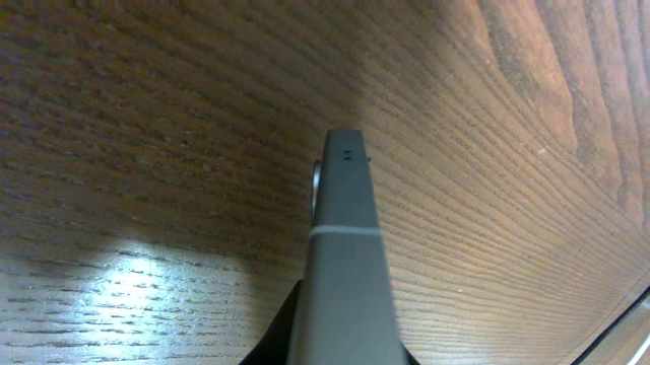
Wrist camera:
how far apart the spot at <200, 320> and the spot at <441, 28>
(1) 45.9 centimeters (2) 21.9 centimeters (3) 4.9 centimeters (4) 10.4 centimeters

(4) 10.4 centimeters

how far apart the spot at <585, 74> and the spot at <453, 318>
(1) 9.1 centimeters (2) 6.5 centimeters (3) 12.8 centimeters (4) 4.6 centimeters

(3) 12.8 centimeters

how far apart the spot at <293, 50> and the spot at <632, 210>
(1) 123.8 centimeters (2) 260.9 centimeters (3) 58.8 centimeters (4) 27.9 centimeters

(4) 27.9 centimeters

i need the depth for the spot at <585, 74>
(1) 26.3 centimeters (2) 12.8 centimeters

(2) 12.8 centimeters

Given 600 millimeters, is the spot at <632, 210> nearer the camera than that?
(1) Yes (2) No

(1) Yes

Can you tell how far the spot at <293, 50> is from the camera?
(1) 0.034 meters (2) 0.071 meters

(2) 0.071 meters

